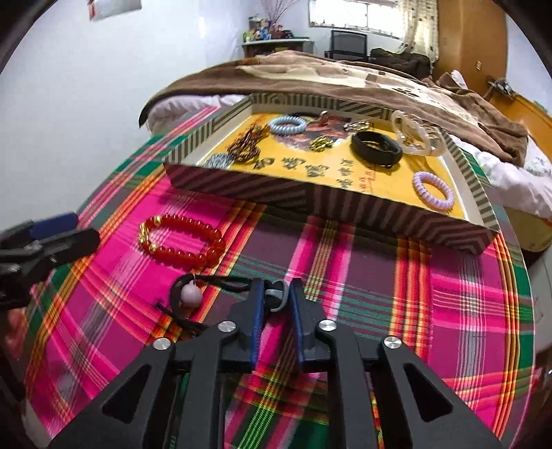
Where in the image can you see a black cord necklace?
[220,280]

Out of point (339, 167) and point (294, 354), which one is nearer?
point (294, 354)

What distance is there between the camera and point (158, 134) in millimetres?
328

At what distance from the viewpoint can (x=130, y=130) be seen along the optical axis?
1.053 meters

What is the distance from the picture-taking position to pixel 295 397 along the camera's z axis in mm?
89

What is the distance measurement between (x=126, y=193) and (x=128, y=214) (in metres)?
0.047

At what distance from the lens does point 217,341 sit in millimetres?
68

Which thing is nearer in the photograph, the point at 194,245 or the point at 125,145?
the point at 194,245

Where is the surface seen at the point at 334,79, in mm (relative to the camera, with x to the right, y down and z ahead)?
(250, -633, 694)

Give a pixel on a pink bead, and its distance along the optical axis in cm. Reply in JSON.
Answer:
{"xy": [190, 293], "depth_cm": 12.2}

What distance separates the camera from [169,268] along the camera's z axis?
14.6cm

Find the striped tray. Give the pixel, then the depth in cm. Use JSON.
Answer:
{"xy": [310, 200], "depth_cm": 15.8}

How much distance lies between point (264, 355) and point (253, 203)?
0.123 metres

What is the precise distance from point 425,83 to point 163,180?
196.9cm

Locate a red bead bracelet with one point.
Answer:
(179, 254)

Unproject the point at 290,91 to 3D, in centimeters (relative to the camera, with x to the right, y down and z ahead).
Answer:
(4.9, -42.1, 53.6)

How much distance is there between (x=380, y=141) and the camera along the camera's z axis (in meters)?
0.224

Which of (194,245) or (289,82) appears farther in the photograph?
(289,82)

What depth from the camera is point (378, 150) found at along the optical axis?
0.194 metres

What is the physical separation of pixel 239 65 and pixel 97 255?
1009 mm

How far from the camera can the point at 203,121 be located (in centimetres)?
33.6
